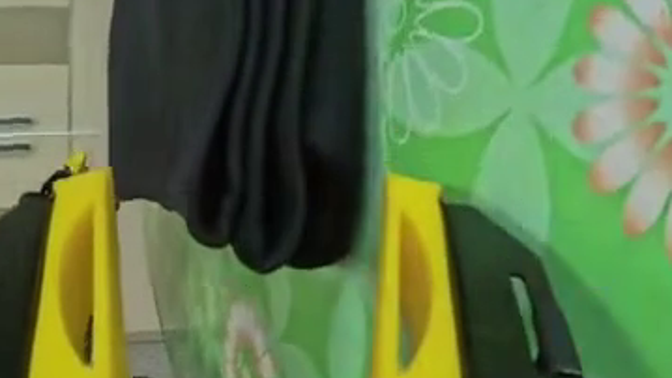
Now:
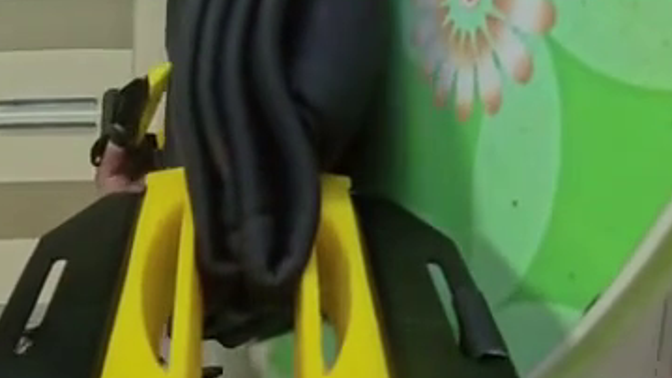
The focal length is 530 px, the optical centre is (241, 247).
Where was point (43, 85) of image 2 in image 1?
out of view
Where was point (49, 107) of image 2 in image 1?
out of view
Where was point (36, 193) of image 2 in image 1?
out of view
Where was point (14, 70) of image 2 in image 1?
out of view
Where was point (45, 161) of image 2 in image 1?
out of view
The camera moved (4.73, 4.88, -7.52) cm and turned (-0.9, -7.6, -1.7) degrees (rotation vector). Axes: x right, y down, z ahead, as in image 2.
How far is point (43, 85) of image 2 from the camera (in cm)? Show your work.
Match in image 1: out of view, so can't triangulate
Estimated depth ~ 142.6 cm
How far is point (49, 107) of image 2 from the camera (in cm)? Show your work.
Match in image 1: out of view, so can't triangulate
Estimated depth ~ 143.7 cm
